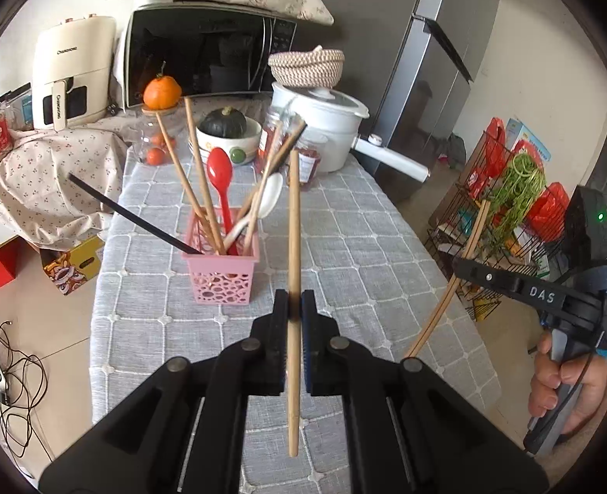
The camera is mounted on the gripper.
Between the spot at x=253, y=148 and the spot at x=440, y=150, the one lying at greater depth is the spot at x=440, y=150.
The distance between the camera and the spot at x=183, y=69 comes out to 0.39 m.
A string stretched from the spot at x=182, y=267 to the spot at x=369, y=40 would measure 0.77 m.
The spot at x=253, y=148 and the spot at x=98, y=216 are 0.45 m apart.
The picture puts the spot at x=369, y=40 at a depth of 0.49 m.
